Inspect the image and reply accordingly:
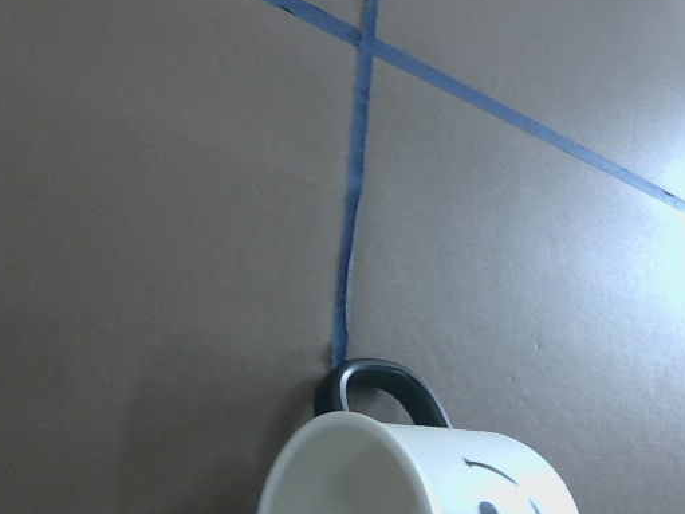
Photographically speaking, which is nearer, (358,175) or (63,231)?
(63,231)

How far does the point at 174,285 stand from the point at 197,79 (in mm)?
84

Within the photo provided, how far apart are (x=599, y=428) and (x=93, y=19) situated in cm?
36.0

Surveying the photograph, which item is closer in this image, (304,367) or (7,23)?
(7,23)

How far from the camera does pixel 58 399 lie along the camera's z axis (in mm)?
201

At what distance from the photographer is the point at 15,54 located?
0.680 ft

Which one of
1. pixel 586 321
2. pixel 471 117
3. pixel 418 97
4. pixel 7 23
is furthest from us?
pixel 586 321

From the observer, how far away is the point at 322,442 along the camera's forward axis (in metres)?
0.21

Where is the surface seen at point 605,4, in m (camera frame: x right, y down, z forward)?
(0.201, -0.193, 0.478)

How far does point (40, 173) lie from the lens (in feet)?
0.68

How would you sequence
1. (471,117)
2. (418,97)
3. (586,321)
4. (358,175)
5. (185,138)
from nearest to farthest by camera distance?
(185,138) → (358,175) → (418,97) → (471,117) → (586,321)

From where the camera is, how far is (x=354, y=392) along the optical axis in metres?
0.27

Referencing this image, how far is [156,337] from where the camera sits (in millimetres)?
225

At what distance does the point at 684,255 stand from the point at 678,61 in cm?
17.5

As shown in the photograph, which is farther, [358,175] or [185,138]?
[358,175]

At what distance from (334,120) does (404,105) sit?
0.05 meters

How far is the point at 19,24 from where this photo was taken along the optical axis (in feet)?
0.69

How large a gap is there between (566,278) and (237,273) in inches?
9.24

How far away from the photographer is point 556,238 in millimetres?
396

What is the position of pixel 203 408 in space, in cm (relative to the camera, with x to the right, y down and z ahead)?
(-5.2, 5.7, 23.2)

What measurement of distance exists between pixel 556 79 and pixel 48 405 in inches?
14.73

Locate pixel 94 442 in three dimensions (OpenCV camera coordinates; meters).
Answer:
(-0.082, 0.061, 0.206)

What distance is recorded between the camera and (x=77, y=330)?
0.21 meters
